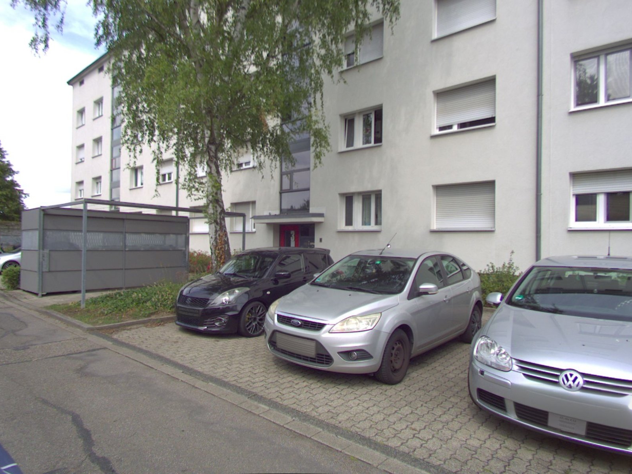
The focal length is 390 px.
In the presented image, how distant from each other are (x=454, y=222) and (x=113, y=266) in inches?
397

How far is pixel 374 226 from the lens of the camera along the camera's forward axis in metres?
13.4

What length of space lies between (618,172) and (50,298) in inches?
558

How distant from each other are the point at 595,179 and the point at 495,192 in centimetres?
215

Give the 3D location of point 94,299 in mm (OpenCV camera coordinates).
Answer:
(-5741, 1565, 9857)

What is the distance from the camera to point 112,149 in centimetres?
2622

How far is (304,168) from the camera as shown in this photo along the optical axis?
17.6 metres

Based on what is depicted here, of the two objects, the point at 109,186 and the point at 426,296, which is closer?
the point at 426,296

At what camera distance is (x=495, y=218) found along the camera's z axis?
1107 cm

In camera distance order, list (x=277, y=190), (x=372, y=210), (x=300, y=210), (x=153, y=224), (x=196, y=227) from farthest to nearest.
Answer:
(x=196, y=227)
(x=300, y=210)
(x=277, y=190)
(x=372, y=210)
(x=153, y=224)

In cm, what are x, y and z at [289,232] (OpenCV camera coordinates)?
(-114, -20, 1682)

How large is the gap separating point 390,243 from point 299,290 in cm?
781

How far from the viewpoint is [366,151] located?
13304 millimetres

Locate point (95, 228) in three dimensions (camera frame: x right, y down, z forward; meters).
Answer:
(-6.31, -0.24, 10.90)

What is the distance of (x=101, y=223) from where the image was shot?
433 inches

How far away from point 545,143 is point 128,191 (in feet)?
73.8

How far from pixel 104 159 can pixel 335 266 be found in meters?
26.3

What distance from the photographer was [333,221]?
555 inches

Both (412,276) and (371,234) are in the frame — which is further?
(371,234)

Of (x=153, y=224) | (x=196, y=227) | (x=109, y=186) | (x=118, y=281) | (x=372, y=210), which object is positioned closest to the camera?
(x=118, y=281)

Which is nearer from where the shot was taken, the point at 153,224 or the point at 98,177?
the point at 153,224

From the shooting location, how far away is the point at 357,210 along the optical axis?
13.8 metres

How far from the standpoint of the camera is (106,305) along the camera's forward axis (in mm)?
8137
